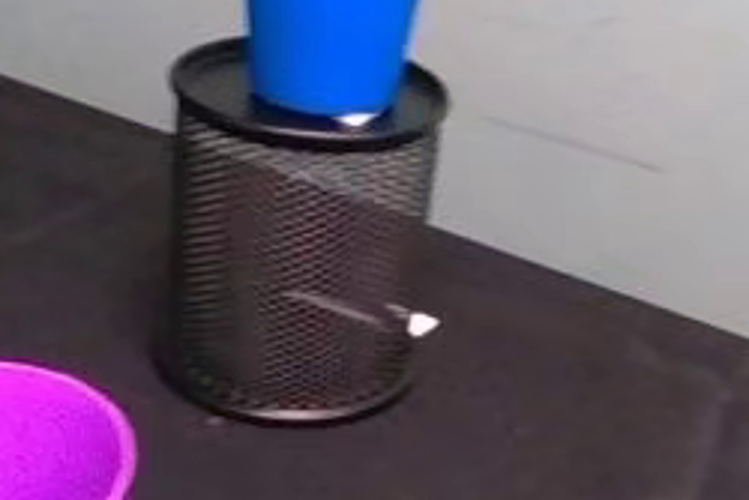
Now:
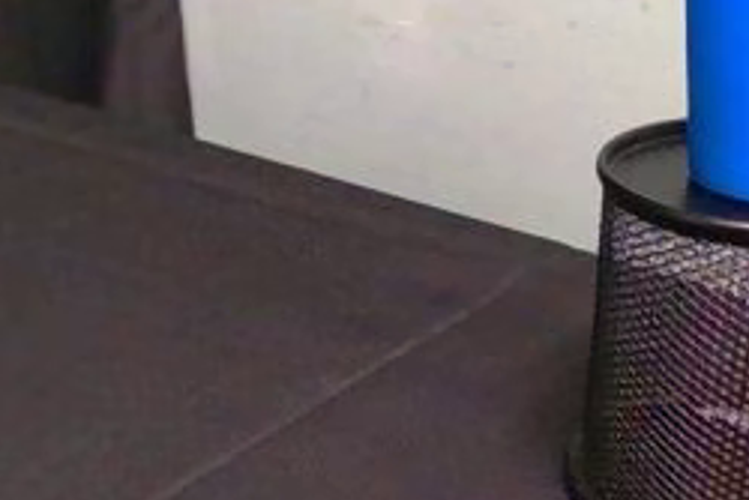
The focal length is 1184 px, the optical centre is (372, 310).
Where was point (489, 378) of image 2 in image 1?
[105, 261]
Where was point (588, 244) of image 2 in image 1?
hidden
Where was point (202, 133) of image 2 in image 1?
out of view
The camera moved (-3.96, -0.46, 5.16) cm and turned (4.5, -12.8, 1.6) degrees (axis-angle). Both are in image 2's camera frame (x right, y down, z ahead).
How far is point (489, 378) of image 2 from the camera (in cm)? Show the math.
Same point in image 1: (105, 261)
Lens distortion: small
Corrected for the turn = (105, 261) rotated by (-4.5, 12.8, -1.6) degrees = (374, 358)
Parallax in x = 374 - 489 = -115 px
Pixels from centre = 374 - 372 = 2 px
Depth = (focal length · move right - pixels from centre · move ahead) / parallax = (1184 · (-3.96) - 2 · 5.16) / (-115) = (-4688.64 - 10.32) / (-115) = -4698.96 / (-115) = 40.9 cm
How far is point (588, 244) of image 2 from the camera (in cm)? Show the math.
Same point in image 1: hidden, so can't triangulate
Estimated depth ≈ 84.9 cm
